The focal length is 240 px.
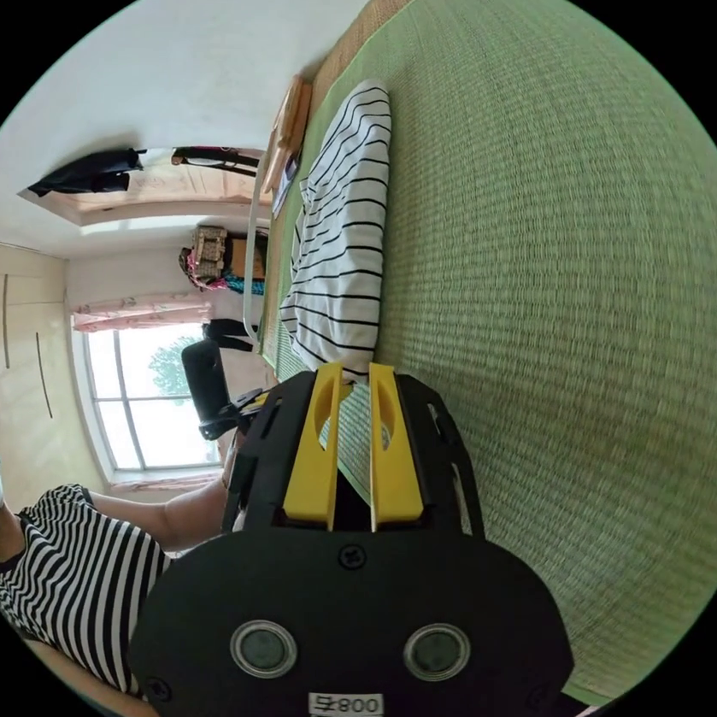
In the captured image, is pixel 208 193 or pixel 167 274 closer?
pixel 208 193

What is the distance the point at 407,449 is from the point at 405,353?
0.106 meters

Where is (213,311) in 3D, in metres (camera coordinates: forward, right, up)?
(2.834, -1.929, 0.646)

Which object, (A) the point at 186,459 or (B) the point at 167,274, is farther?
(A) the point at 186,459

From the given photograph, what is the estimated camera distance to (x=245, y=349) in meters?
3.111

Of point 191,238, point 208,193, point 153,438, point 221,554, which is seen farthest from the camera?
point 153,438

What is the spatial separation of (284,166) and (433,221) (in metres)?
0.860

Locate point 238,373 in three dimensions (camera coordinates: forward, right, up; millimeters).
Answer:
(3265, -1757, -200)

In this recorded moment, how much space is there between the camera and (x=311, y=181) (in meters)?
0.406

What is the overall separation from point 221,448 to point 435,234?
4.196m

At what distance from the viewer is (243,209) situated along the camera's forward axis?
1.879 m

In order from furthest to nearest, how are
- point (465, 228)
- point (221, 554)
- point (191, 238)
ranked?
point (191, 238)
point (465, 228)
point (221, 554)

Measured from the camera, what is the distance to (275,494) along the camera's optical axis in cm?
6.0

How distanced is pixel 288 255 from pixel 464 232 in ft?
1.981

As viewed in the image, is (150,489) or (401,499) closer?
(401,499)

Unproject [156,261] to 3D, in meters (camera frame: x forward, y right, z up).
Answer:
(2.326, -2.606, 1.314)

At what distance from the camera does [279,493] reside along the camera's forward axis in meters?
0.061

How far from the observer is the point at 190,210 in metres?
1.644

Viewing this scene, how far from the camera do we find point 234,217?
190.5 centimetres

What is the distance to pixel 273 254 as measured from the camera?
867mm

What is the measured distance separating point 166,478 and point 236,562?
4617 millimetres

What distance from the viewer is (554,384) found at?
0.084 metres

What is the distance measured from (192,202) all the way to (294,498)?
2.628 meters
